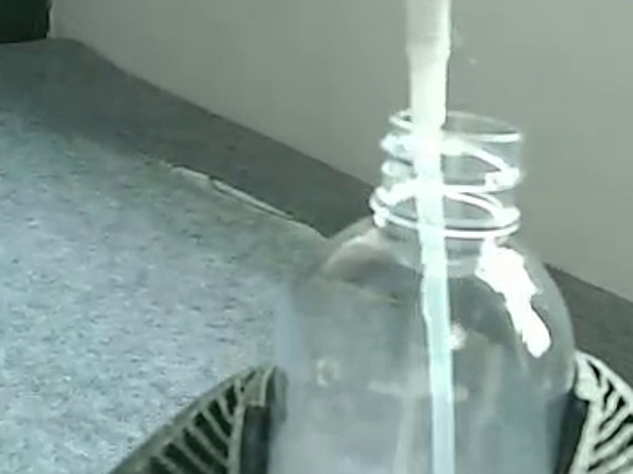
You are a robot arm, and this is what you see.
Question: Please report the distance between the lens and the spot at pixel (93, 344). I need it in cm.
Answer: 37.1 centimeters.

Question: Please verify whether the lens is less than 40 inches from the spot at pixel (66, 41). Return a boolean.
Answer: True

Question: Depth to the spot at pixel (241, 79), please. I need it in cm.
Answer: 63.9 centimeters.

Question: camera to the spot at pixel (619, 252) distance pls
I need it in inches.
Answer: 18.7 inches.

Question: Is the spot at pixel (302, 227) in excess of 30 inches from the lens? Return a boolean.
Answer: False

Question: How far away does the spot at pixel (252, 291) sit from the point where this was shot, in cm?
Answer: 42.9 centimeters.

